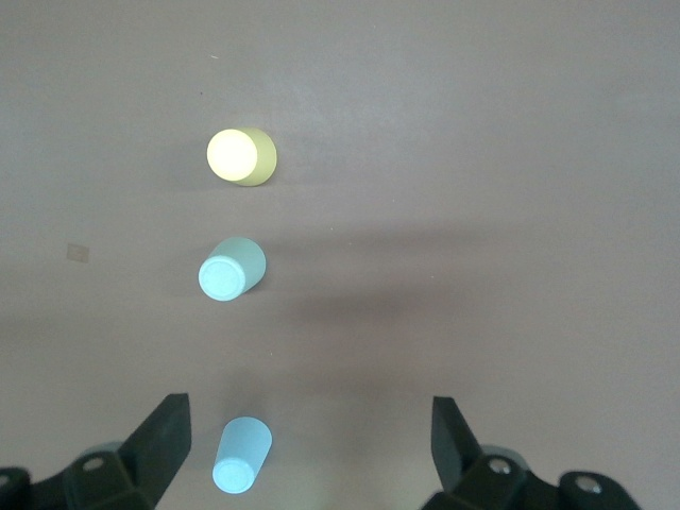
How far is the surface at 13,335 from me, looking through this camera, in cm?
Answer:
59.0
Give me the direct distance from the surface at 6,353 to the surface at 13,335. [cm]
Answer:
3.1
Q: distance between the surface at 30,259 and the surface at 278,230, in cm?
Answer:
35.1
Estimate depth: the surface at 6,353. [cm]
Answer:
59.6
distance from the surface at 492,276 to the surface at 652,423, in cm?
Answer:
34.9
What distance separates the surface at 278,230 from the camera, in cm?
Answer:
55.9
